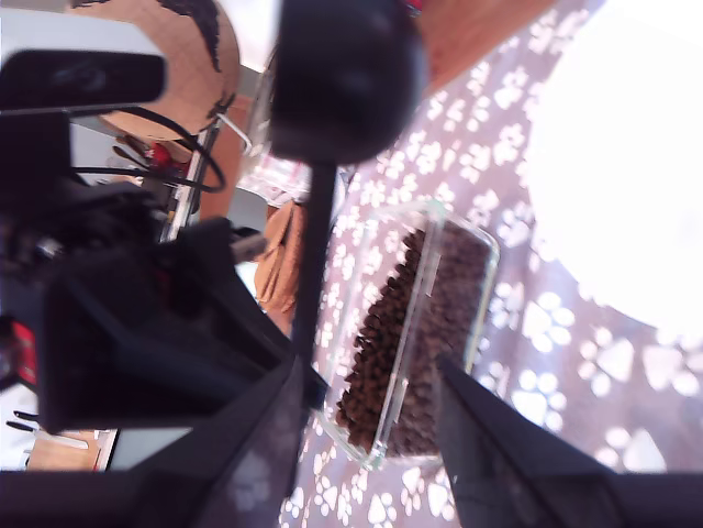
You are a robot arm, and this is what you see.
- Give the depth of the spot at pixel <356, 253> relative to the camera. [cm]
- ~59.9 centimeters.
- is the camera less than 48 centimeters away from the spot at pixel <157, 75>
- Yes.
- whats closer to the camera the spot at pixel <77, 255> or the spot at pixel <685, 409>
- The spot at pixel <77, 255>.
- quick q: the spot at pixel <508, 290> under 60 centimeters from the cam?
- Yes.
- Guess how far the spot at pixel <53, 155> is from the lens. [cm]
- ~19.8 centimeters.
